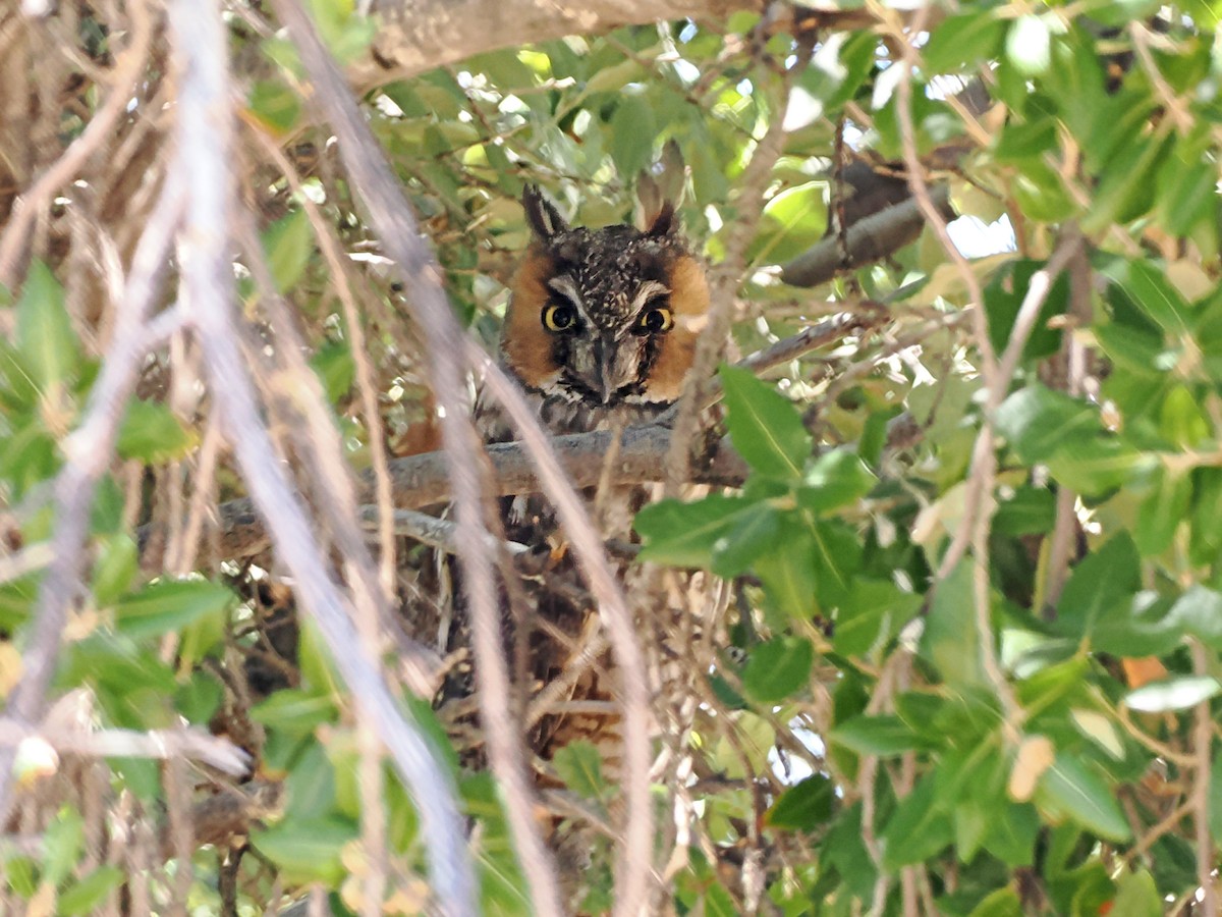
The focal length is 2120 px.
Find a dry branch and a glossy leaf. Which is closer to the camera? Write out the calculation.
Dry branch: pixel (506, 479), depth ≈ 119.9 cm
Glossy leaf: pixel (45, 330), depth ≈ 75.7 cm
Compare the depths: 75.7 < 119.9
Closer to the camera: glossy leaf
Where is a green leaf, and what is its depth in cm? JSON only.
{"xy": [954, 632], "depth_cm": 79.3}
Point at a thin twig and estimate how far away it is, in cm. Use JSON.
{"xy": [721, 299], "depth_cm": 100.7}
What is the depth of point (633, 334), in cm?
162.1
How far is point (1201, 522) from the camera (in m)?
0.808
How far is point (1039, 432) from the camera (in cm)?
81.8
